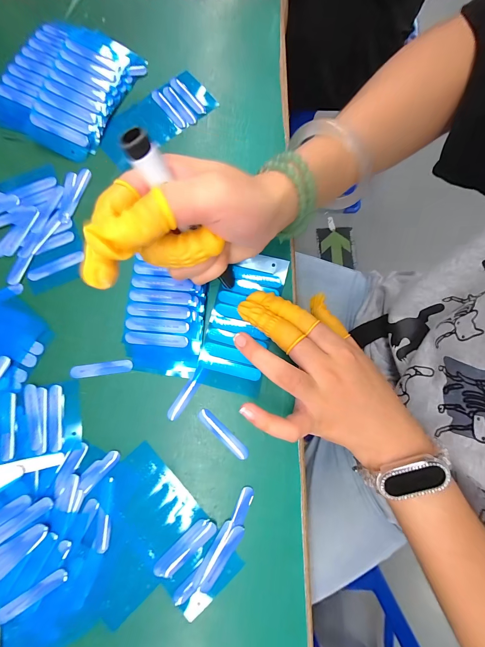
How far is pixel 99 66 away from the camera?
26.0cm

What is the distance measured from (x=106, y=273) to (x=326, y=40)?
0.666 m

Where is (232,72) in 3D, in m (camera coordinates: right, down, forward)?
(-0.011, -0.264, 0.280)

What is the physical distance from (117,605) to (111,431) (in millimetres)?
121

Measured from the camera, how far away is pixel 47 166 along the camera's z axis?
255 millimetres

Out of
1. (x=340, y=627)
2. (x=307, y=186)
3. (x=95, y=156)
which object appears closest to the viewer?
(x=307, y=186)

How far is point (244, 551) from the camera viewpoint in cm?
20.0

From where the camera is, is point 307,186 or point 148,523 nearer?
point 307,186

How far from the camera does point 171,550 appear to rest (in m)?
0.202

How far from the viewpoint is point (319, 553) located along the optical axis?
0.361 metres

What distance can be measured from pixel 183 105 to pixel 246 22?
12.7 cm

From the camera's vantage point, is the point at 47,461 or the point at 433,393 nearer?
the point at 47,461

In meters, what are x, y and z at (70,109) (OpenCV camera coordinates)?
(-0.163, -0.203, 0.252)

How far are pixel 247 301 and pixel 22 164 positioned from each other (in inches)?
10.41

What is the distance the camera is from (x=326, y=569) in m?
0.354

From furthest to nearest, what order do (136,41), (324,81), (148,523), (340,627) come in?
(340,627), (324,81), (136,41), (148,523)

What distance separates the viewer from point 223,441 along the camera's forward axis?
21.2cm

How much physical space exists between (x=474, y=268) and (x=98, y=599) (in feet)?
1.290

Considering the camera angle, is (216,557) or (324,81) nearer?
(216,557)

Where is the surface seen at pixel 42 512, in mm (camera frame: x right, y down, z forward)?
(-149, 141, 199)

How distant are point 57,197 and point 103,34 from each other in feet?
0.592

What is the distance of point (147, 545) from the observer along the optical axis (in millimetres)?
201

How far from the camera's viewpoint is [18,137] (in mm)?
262
